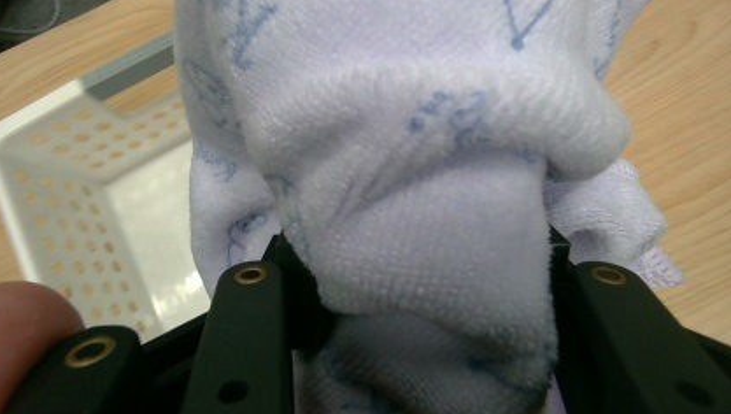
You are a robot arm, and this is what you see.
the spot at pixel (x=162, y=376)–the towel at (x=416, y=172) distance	6 cm.
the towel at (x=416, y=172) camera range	6 cm.
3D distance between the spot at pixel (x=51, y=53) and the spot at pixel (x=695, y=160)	51 cm.
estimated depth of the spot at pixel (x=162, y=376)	7 cm.
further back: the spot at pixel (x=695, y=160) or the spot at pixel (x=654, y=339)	The spot at pixel (x=695, y=160).
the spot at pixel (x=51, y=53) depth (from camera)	32 cm.
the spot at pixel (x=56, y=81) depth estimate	31 cm.
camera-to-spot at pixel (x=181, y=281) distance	27 cm.
